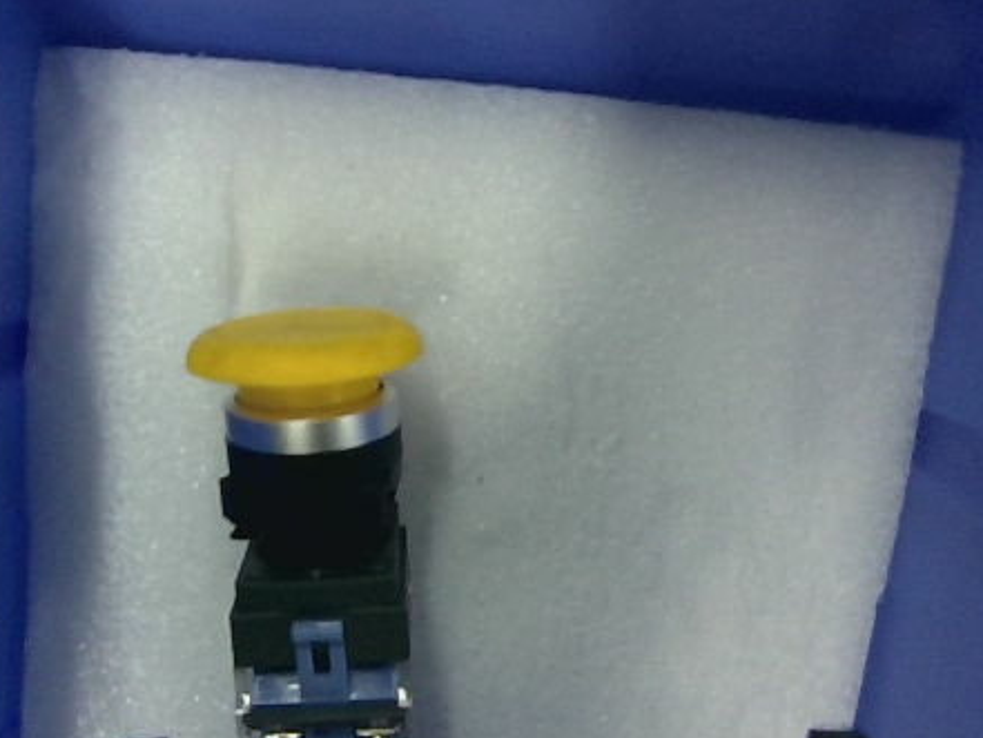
Poking the white foam so it moves away from the image's vertical centre line: right or left side?
=> left
Tallying items from right to left across the image, does the white foam get tallied before the yellow button seen at x=297, y=364?
=> yes
